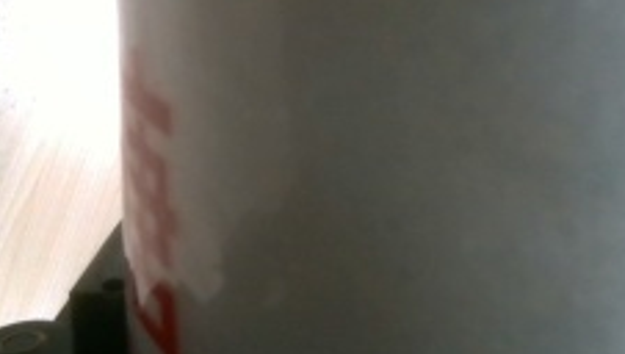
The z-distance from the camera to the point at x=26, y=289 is 31.3 cm.
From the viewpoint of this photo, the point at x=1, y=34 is 22.3 cm away.
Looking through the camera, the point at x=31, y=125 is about 26.5 cm away.
